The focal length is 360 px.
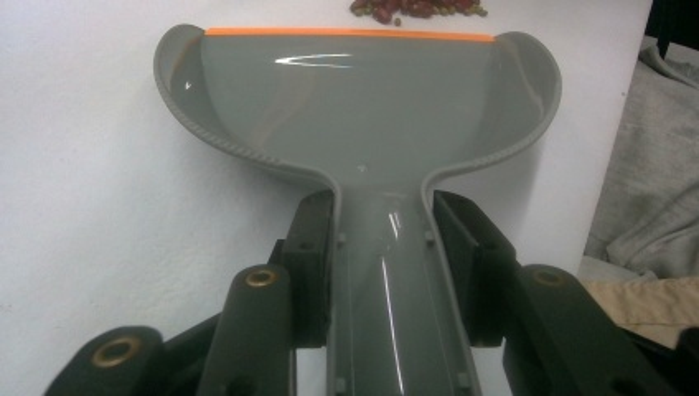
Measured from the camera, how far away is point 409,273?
0.289ft

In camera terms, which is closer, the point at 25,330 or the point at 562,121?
the point at 25,330

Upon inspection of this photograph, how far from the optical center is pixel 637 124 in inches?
13.37

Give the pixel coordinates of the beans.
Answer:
[416,9]

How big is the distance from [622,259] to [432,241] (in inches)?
14.36

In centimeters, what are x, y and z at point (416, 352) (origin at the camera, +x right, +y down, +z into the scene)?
(1.4, 3.3, 7.6)

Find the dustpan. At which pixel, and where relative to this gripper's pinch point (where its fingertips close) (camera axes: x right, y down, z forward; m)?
(355, 108), offset (-0.007, -0.054, 0.069)

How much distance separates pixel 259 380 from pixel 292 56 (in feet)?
0.607

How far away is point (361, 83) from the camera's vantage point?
0.633 feet

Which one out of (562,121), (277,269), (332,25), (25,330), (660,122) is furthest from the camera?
(660,122)

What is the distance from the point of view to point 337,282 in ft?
0.276

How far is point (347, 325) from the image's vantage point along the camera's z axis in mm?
81

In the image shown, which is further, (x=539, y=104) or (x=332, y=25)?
(x=332, y=25)

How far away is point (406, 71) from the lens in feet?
0.647

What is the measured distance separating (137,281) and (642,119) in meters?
0.428

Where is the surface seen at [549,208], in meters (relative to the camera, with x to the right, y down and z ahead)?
(0.094, 0.005, 0.167)

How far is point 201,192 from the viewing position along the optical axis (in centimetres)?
16.1

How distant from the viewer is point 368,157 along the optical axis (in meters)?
0.163

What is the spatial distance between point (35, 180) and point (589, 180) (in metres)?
0.259
